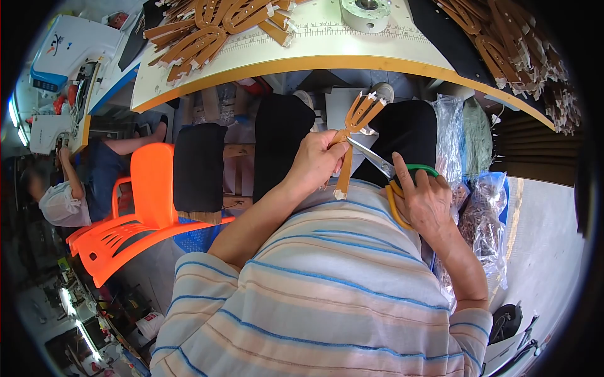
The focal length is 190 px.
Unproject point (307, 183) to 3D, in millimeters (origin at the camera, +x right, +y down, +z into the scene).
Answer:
(17, -9, 257)

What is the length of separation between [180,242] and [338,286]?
1.294m

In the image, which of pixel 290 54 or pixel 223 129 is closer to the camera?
pixel 290 54

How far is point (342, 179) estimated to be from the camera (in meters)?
0.279

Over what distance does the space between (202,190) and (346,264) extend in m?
0.555

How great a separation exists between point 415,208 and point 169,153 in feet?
2.639

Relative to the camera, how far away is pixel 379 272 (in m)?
0.177

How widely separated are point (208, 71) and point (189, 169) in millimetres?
448

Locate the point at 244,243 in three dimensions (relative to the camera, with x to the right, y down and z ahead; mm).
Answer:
(-74, 78, 269)

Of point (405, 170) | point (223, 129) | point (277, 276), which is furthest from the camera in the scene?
point (223, 129)

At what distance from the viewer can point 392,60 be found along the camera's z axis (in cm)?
17.2

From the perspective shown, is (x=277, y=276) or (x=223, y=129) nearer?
(x=277, y=276)

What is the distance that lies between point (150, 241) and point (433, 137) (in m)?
0.926

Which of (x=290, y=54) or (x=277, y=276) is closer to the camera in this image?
(x=277, y=276)

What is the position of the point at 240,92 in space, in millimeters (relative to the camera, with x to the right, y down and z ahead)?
(-296, -532, 930)

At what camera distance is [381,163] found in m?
0.274

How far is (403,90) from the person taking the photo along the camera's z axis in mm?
786

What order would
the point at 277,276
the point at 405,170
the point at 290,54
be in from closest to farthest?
1. the point at 277,276
2. the point at 290,54
3. the point at 405,170

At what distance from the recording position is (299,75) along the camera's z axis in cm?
91.9

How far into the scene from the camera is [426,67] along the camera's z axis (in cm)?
16.6

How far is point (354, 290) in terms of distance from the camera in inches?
6.61

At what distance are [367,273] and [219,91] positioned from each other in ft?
4.035

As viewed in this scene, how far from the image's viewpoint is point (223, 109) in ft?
3.365
